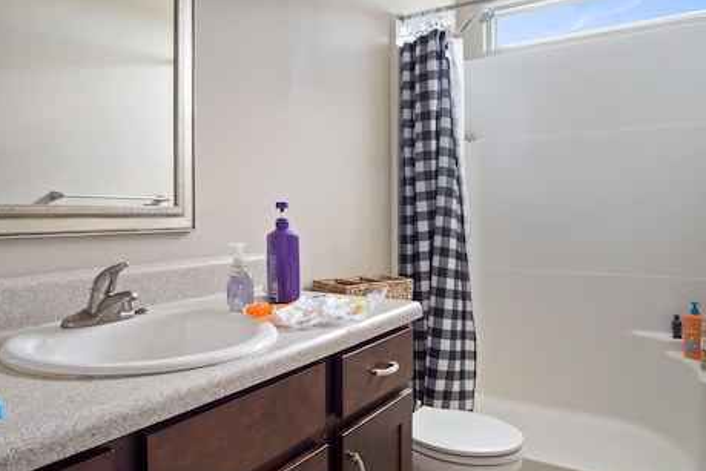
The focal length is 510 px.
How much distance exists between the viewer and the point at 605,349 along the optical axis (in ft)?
8.39

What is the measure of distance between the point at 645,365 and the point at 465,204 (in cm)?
116

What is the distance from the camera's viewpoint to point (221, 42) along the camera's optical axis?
1.44 metres

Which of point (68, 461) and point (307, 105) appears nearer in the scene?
point (68, 461)

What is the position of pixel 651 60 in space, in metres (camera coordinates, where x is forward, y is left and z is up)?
(2.43, -1.39, 0.82)

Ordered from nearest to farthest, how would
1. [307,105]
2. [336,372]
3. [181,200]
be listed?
[336,372] < [181,200] < [307,105]

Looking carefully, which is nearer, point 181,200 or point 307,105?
point 181,200

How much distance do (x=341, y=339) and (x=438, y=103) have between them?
1436mm

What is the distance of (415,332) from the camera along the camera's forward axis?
2.22m

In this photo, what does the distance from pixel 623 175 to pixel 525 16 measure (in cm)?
107

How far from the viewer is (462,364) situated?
7.09 ft

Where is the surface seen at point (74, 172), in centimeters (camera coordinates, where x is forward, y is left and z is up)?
(112, 62, 14)

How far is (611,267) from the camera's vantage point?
2.54 m

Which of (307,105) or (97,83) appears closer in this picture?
(97,83)

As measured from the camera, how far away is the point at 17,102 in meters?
1.02

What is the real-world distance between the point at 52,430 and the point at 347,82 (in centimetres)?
171

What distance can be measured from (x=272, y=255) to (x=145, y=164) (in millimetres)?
388

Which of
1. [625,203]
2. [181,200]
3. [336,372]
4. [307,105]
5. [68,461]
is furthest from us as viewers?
[625,203]

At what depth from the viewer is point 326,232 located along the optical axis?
6.22ft

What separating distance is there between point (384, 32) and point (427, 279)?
1.10m

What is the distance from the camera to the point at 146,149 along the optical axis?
1.26 meters

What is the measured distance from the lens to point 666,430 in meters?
2.37

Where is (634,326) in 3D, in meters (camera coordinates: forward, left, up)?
(2.49, -1.33, -0.43)
